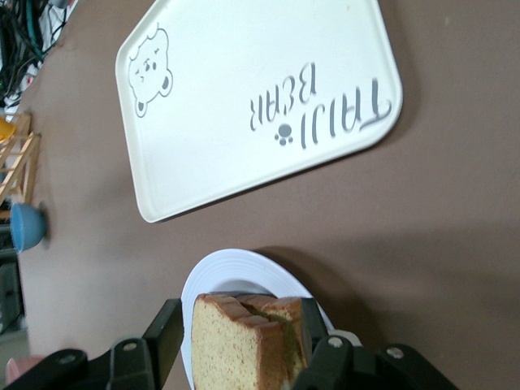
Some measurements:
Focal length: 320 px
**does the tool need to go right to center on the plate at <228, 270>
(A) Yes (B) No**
B

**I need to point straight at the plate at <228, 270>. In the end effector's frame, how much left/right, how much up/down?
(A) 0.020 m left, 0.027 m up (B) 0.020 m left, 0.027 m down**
B

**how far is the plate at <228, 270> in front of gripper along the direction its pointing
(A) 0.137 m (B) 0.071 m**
A

